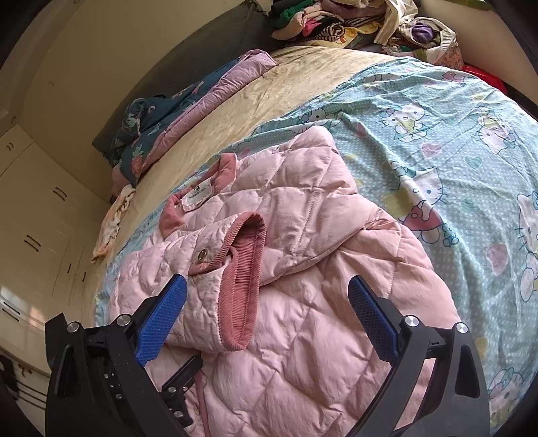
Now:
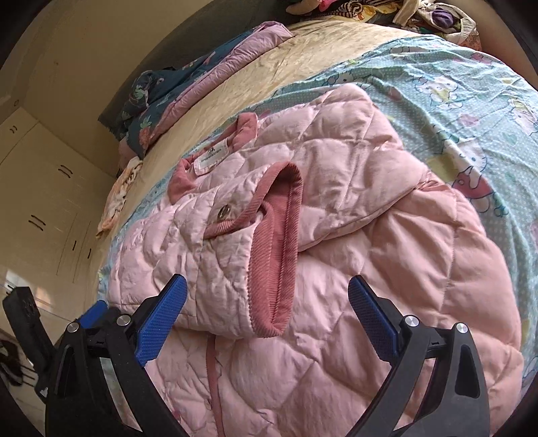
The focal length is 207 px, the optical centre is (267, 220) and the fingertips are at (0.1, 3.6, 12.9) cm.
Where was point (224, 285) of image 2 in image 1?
[202, 312]
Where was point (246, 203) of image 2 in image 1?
[217, 250]
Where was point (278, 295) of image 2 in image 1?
[244, 320]
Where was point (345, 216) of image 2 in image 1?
[298, 257]
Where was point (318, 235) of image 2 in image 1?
[277, 272]
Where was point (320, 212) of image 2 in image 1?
[279, 253]
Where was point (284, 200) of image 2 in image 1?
[251, 243]
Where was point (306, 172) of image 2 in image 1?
[270, 219]
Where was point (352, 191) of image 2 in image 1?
[305, 235]
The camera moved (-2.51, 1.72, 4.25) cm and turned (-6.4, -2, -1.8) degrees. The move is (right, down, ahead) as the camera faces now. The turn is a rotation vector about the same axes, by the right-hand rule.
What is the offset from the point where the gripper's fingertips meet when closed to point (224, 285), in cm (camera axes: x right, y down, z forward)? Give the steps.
Match in image 1: (202, 312)
Lens distortion: too large to triangulate
Depth by eye: about 13.2 cm
Right of the camera: about -2.9 cm
Down from the camera: about 4.3 cm
From the fingertips = (right, down, depth) - fingertips = (-2.9, 4.3, 13.2) - (0.1, 3.6, 12.9) = (-3.0, 0.7, 0.3) cm
If I closed now, would that point be between the fingertips? maybe
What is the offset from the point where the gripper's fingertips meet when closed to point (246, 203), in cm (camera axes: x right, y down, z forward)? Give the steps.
Match in image 1: (217, 250)
Lens distortion: too large to triangulate
Depth by eye: about 14.9 cm
Right of the camera = (x - centre x) * depth / focal length = (246 - 267) * 14.9 / 207 = -1.5 cm
Down from the camera = (y - centre y) * depth / focal length = (203 - 220) * 14.9 / 207 = -1.2 cm
From the fingertips = (right, down, depth) - fingertips = (-1.5, -1.2, 14.9) - (0.1, 3.6, 12.9) = (-1.6, -4.8, 2.0) cm
If I closed now, would that point be between the fingertips? no
